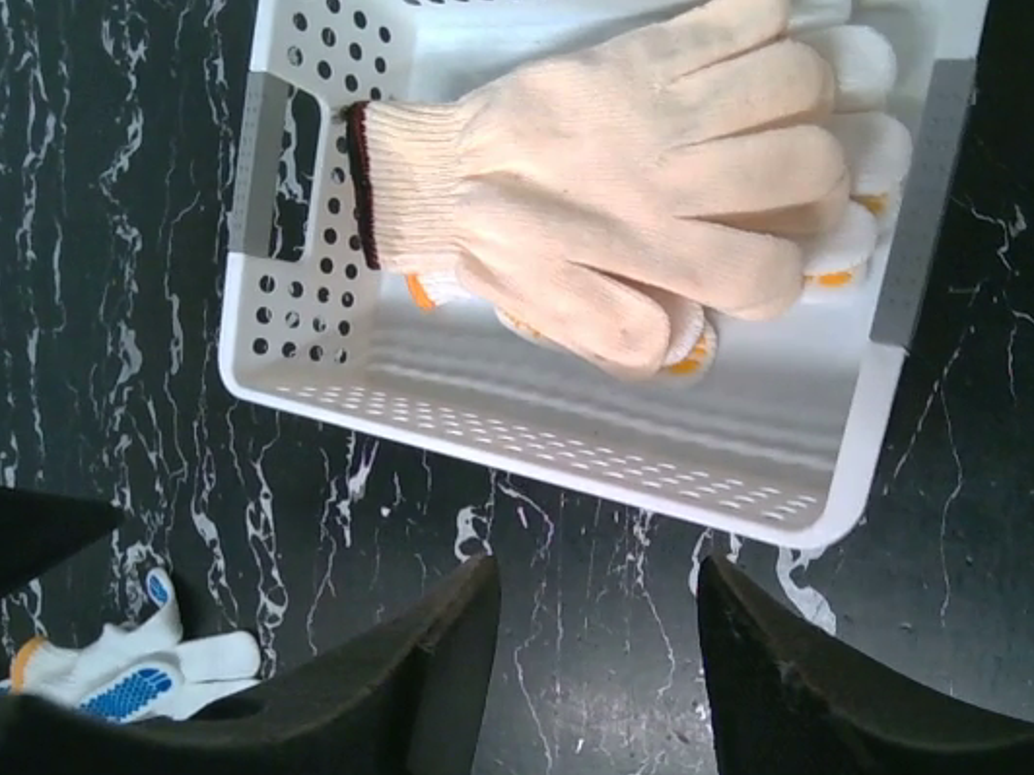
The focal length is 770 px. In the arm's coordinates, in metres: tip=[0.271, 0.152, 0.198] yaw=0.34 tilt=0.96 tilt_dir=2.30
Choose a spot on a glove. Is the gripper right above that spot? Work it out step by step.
Glove: at (595, 179)
Going straight down, the gripper lands at: (758, 533)
Offset right in the picture ≈ -0.085 m
Offset up in the picture ≈ 0.141 m
Picture right, in the arm's axes = (cos(yaw), sin(yaw)) = (cos(0.34), sin(0.34)) = (0.943, 0.333)
Picture up, in the arm's axes = (-sin(yaw), cos(yaw)) = (-0.333, 0.943)
Move = offset right × picture right + offset up × picture up = -0.085 × (0.943, 0.333) + 0.141 × (-0.333, 0.943) = (-0.127, 0.105) m
Target = tip + move = (0.271, 0.152) + (-0.127, 0.105) = (0.144, 0.257) m
Length of the move = √((-0.127)² + 0.105²) = 0.165 m
Lined up (within 0.02 m)? 0.165 ≥ 0.02, so no
